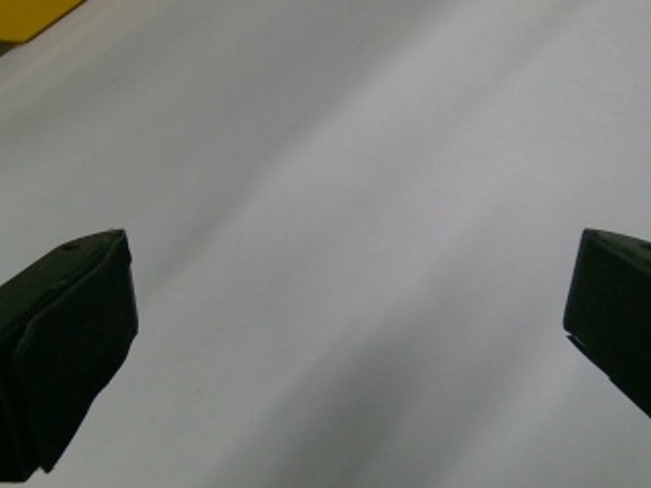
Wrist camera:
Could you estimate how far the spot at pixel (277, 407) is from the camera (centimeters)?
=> 14.8 centimeters or so.
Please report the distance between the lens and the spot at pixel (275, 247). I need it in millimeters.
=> Its depth is about 167 millimeters.
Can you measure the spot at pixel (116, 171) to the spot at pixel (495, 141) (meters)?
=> 0.154 meters or so.
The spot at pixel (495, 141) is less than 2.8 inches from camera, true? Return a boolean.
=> False
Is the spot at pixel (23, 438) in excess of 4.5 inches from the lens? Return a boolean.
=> False
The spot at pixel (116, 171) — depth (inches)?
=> Its depth is about 7.1 inches.
